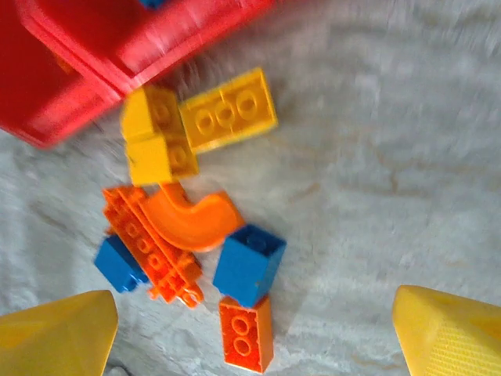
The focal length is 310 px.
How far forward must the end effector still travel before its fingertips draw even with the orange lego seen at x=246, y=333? 7.8 cm
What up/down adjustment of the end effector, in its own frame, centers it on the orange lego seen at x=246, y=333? 10.8 cm down
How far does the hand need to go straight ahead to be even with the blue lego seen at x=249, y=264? 8.0 cm
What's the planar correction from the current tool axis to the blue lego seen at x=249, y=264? 0.2 cm left, 5.0 cm down
